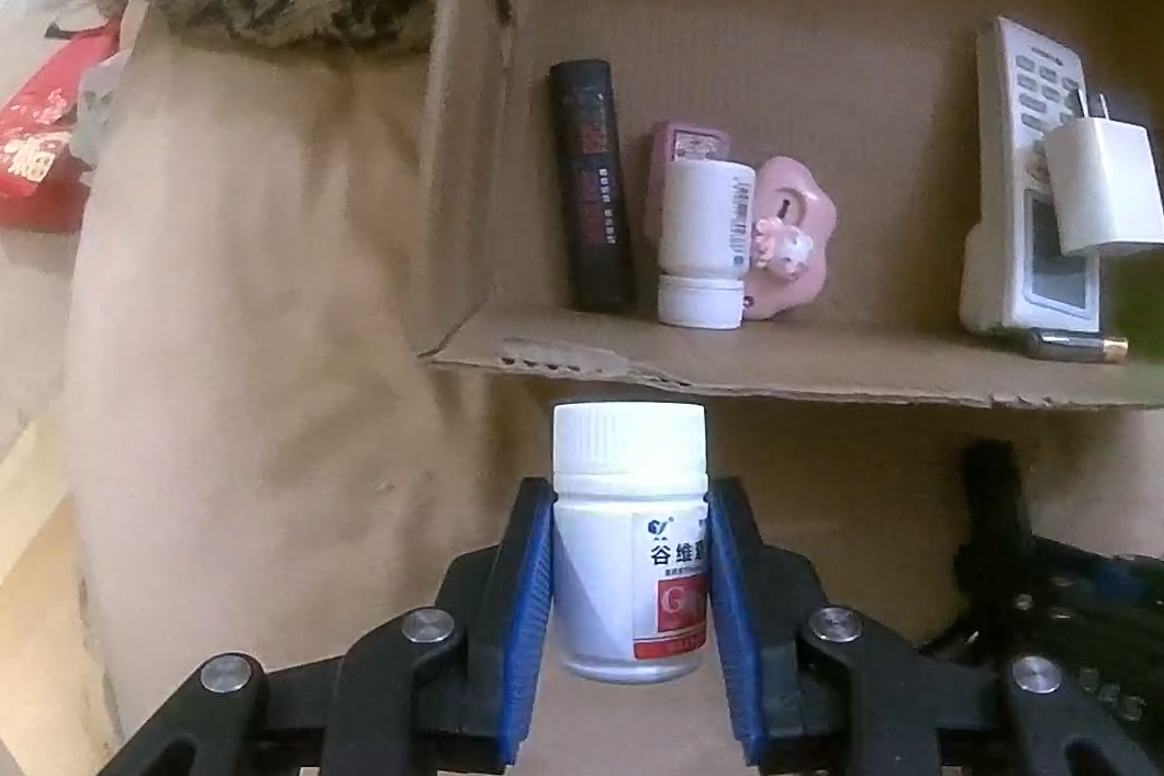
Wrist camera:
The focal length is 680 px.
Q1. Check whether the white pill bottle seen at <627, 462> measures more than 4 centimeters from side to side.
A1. No

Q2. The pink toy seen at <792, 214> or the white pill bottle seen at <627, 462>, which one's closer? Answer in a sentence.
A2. The white pill bottle seen at <627, 462> and the pink toy seen at <792, 214> differ in depth, and the closer of them is the white pill bottle.

